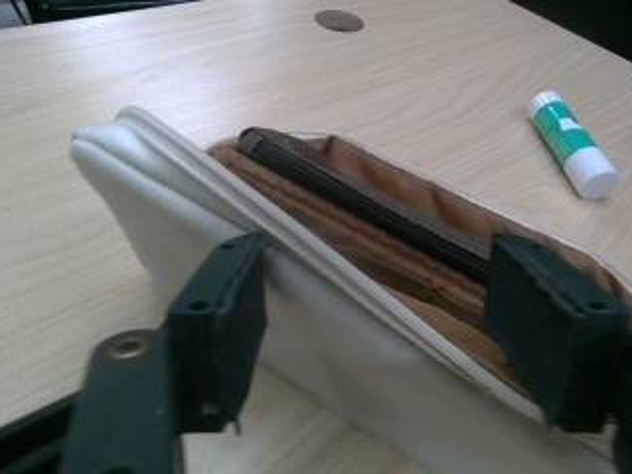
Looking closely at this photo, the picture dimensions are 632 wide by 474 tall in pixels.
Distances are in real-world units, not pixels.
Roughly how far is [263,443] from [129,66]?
29.1 centimetres

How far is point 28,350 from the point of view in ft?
0.61

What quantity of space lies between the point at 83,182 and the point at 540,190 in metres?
0.29

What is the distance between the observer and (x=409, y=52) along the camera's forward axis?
1.295 feet

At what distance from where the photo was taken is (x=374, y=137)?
0.30 meters

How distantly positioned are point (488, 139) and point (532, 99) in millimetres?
87

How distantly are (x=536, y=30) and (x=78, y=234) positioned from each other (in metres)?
0.49

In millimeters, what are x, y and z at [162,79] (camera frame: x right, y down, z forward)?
(-114, -117, 323)

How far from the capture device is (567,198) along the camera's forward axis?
0.935 feet

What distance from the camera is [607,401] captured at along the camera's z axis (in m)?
0.07

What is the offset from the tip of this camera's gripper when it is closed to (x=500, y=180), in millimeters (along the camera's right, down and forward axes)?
(113, -46, 176)

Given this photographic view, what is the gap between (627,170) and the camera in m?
0.31

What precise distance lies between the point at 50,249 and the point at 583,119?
1.313 ft

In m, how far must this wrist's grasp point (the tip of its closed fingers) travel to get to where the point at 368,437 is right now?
0.10

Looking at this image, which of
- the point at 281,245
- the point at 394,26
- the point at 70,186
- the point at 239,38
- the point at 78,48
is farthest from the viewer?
the point at 394,26

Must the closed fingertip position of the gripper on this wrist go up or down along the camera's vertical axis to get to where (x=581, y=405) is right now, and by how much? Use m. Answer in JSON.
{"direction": "down", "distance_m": 0.020}

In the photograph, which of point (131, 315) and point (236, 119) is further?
point (236, 119)

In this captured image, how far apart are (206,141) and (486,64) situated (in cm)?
27.8

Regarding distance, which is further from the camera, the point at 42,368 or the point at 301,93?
the point at 301,93

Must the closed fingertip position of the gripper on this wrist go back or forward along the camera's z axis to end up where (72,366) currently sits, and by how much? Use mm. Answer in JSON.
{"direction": "forward", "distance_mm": 70}

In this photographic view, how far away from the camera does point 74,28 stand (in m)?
0.36

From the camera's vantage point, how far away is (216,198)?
0.340ft

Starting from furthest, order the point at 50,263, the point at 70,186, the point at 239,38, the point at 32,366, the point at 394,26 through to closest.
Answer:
the point at 394,26 > the point at 239,38 > the point at 70,186 > the point at 50,263 > the point at 32,366

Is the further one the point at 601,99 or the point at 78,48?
the point at 601,99

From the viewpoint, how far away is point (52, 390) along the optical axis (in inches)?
6.94

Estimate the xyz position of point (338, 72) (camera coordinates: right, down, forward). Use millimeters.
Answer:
(19, -138, 358)

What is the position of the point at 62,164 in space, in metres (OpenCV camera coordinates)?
(-0.148, -0.042, 0.256)
